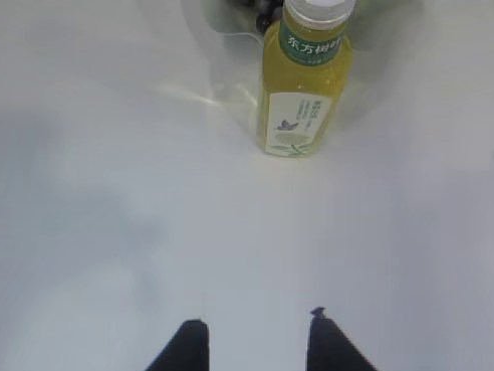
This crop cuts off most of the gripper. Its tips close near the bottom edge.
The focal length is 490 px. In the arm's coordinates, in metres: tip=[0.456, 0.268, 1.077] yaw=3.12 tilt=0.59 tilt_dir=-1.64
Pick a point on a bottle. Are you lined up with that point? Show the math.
Bottle: pixel (306, 47)
Going straight down, the gripper lands at: (239, 341)
Offset right in the picture ≈ 0.037 m
Offset up in the picture ≈ 0.178 m
Picture right, in the arm's axes = (cos(yaw), sin(yaw)) = (cos(3.12), sin(3.12)) = (-1.000, 0.022)
Picture up, in the arm's axes = (-sin(yaw), cos(yaw)) = (-0.022, -1.000)
Move = offset right × picture right + offset up × picture up = 0.037 × (-1.000, 0.022) + 0.178 × (-0.022, -1.000) = (-0.041, -0.177) m
Goal = tip + move = (0.456, 0.268) + (-0.041, -0.177) = (0.415, 0.091) m
Length of the move = √((-0.041)² + (-0.177)²) = 0.182 m
Lined up (within 0.02 m)? 0.182 ≥ 0.02, so no
